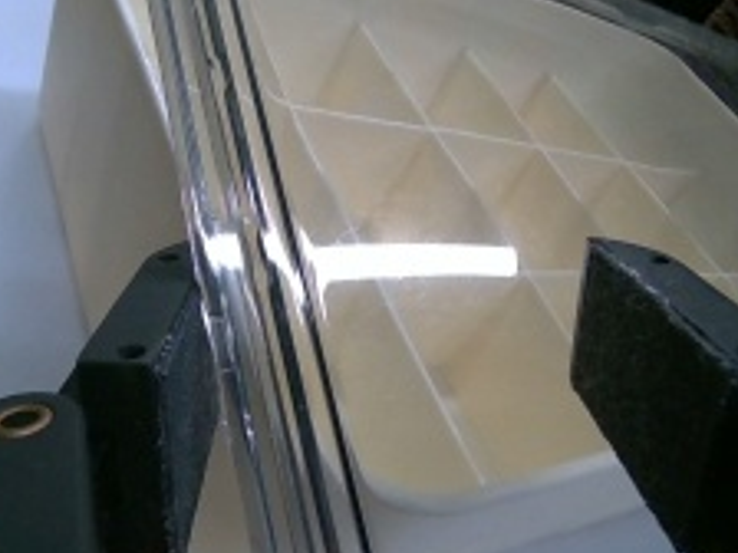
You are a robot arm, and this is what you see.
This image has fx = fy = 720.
Can you tell if point (228, 403) is more than 20 centimetres away from the camera? No.
Compute the depth difference, point (67, 172) minus point (690, 469). Round it. Write numbers in words. Twelve centimetres.
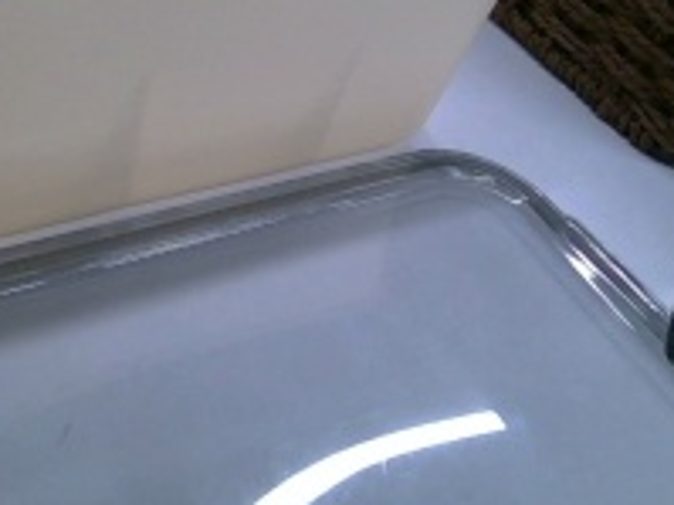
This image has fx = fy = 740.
Can you tell if point (607, 160) is more than 42 centimetres away from the camera? No.
Compute the depth difference, point (496, 374) minus point (116, 394). Round it. Write numbers in words. Three centimetres.
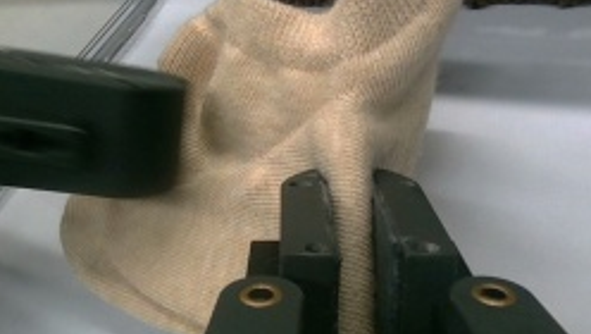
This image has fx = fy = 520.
Can you tell if point (577, 201) is more than 21 centimetres away from the camera? No.
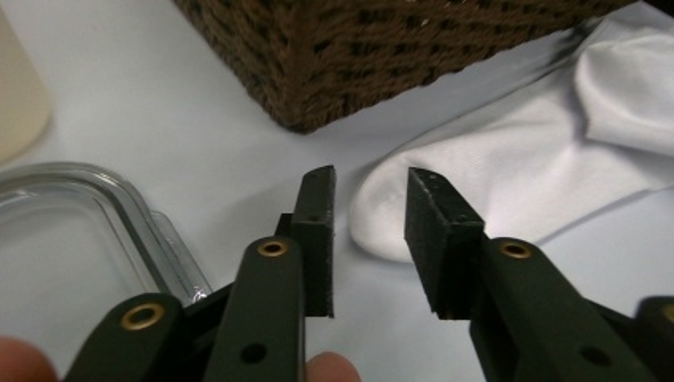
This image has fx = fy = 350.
Can you tell if point (367, 45) is more than 20 centimetres away from the camera? No.
